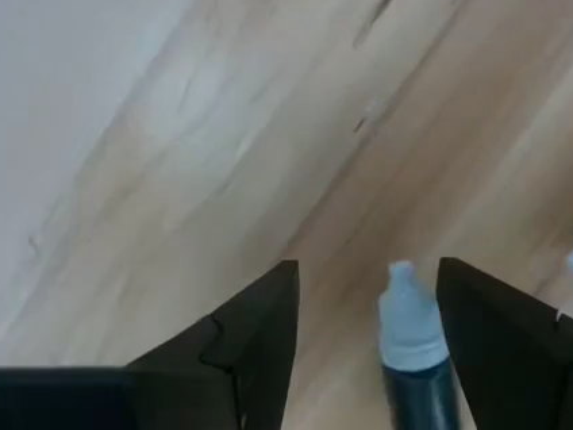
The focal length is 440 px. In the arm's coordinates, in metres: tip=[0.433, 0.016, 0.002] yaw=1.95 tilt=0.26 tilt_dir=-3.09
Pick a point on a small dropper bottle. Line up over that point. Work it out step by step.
Small dropper bottle: pixel (412, 359)
Spot straight below the gripper: (365, 263)
Gap right in the picture ~ 0.010 m
Gap up in the picture ~ -0.021 m
Picture right, in the arm's axes = (cos(yaw), sin(yaw)) = (cos(1.95), sin(1.95)) = (-0.370, 0.929)
Picture up, in the arm's axes = (-sin(yaw), cos(yaw)) = (-0.929, -0.370)
Move = gap right * picture right + gap up * picture up = 0.010 * (-0.370, 0.929) + (-0.021) * (-0.929, -0.370) = (0.016, 0.017) m
New position = tip + move = (0.433, 0.016) + (0.016, 0.017) = (0.449, 0.033) m
Length of the move = sqrt(0.016**2 + 0.017**2) = 0.023 m
Lined up to begin with (within 0.02 m)? 0.023 >= 0.02, so no
